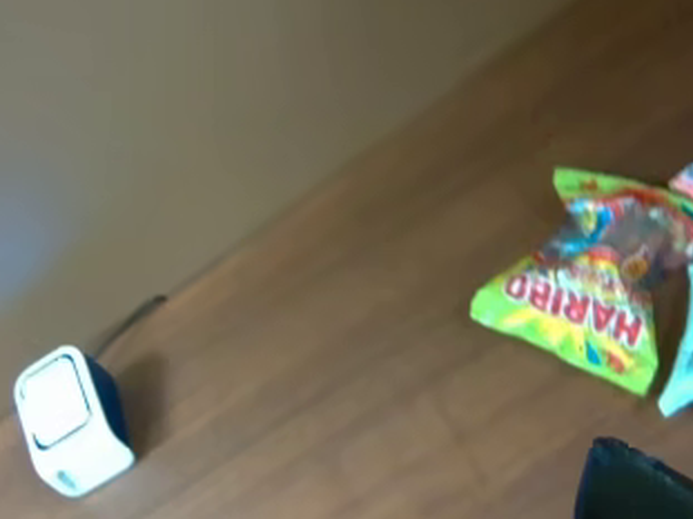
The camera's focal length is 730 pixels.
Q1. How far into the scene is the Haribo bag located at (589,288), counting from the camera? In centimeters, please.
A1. Maybe 58.0 centimeters.

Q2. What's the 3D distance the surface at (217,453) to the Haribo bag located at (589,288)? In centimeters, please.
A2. That's roughly 35.7 centimeters.

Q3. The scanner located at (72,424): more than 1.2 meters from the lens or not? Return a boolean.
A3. false

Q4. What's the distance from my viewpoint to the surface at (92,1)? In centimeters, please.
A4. Around 57.5 centimeters.

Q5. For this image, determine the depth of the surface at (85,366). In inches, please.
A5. About 27.7 inches.

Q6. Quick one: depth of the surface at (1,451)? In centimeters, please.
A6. Roughly 80.1 centimeters from the viewpoint.

